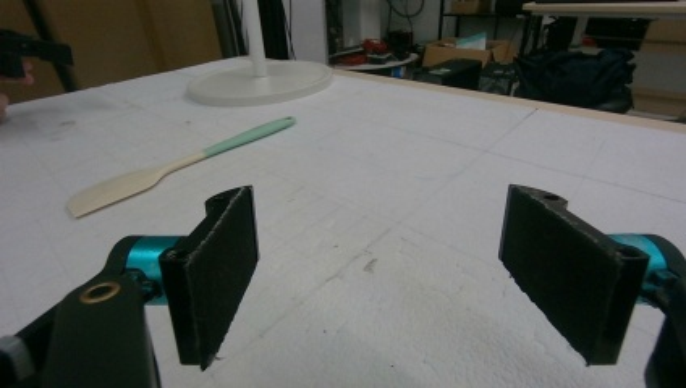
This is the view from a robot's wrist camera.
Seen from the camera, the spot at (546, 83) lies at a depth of 101.1 cm.
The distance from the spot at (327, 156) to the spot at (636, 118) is 29.0 cm.
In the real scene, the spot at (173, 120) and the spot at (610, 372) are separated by 42.8 cm, point to point.
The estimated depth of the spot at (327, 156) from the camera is 29.5 cm.
